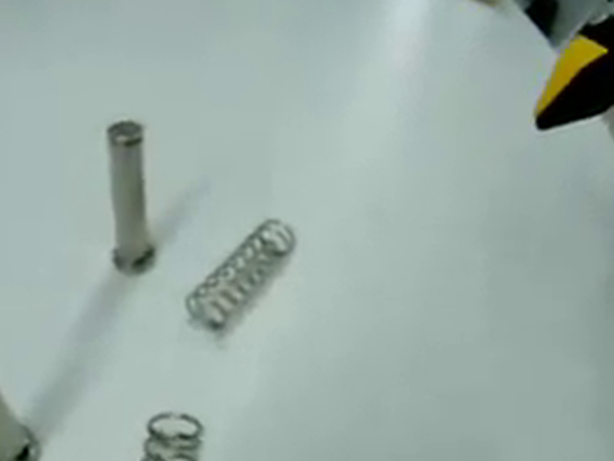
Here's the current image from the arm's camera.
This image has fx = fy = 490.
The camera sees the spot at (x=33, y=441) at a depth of 117 mm.
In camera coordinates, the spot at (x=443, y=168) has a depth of 281 mm.
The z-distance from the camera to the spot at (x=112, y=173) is 151 mm.
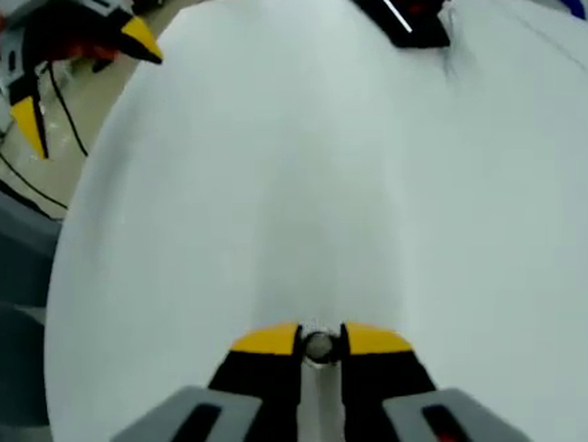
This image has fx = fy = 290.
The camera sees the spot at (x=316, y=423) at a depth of 137 mm.
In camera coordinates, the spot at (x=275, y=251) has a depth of 186 mm.
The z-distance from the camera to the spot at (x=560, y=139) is 173 mm.
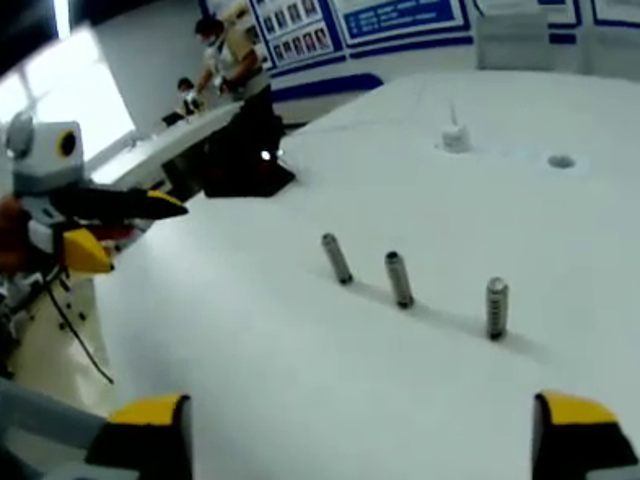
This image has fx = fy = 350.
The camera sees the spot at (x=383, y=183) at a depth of 492 mm.
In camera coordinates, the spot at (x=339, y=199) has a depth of 499 mm.
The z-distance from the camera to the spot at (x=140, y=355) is 371 mm.
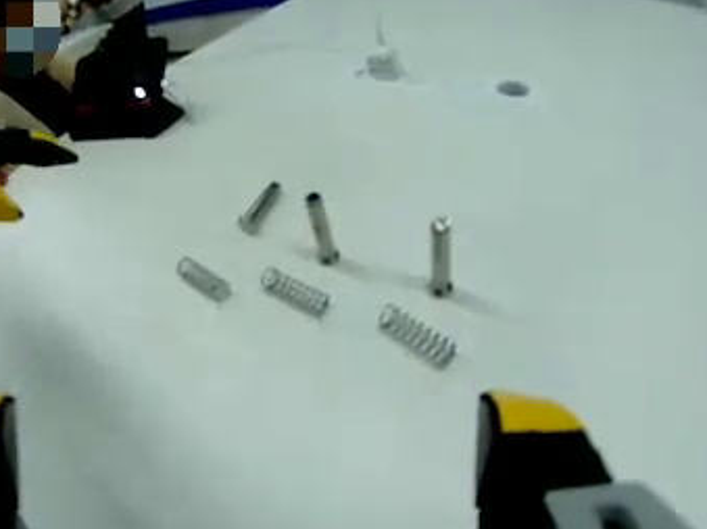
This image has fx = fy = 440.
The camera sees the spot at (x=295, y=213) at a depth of 370 mm.
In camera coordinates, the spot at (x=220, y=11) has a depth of 2774 mm.
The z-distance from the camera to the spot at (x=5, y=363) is 284 mm.
